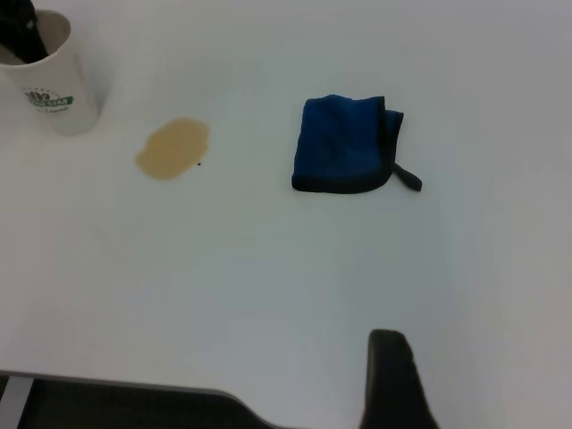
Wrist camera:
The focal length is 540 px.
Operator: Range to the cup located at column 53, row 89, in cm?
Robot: Its depth is about 57.8 centimetres.
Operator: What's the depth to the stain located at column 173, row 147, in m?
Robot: I'd estimate 0.622 metres.
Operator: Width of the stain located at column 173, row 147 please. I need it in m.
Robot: Somewhere near 0.092 metres.
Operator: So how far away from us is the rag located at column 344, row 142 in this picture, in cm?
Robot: Looks like 59.1 centimetres.
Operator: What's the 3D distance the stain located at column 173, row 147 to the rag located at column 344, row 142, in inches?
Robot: ~7.6 inches
